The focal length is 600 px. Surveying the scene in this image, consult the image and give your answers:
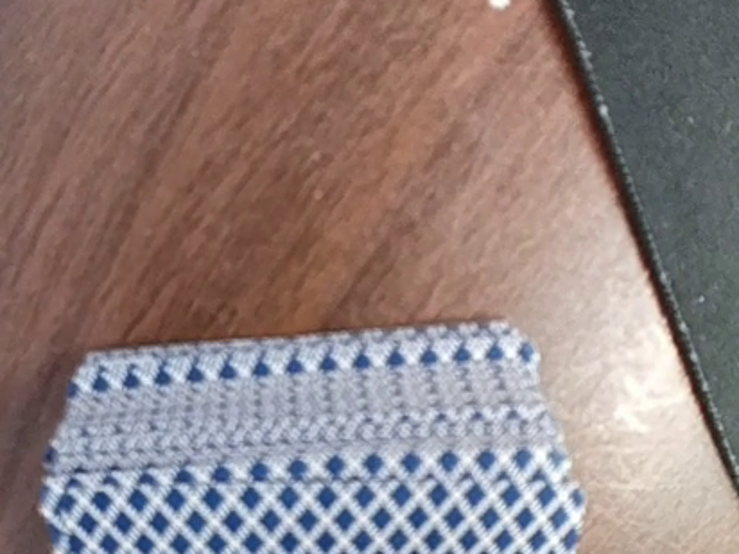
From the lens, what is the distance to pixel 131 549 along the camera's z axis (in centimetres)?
5.9

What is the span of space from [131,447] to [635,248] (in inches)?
2.79

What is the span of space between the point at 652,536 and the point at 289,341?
0.071 meters

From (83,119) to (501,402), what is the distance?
6.4cm

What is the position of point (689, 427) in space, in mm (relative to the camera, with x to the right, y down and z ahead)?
(52, 23, 87)

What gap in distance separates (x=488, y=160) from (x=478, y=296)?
1.8cm

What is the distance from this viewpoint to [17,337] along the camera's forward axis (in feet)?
0.249

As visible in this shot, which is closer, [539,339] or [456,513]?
[456,513]

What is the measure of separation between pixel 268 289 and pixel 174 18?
38 mm

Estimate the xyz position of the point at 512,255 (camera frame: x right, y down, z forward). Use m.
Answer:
(0.019, -0.003, 0.079)

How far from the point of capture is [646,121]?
0.075 meters

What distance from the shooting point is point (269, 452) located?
6.2 centimetres

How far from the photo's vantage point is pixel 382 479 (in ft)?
0.197

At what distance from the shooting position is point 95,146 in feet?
0.238

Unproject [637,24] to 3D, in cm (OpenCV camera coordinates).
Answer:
(3.7, -3.5, 7.3)

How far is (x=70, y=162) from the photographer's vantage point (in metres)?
0.072

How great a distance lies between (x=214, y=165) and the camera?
74 mm

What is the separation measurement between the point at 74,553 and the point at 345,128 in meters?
0.061

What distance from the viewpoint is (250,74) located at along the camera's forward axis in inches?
2.86
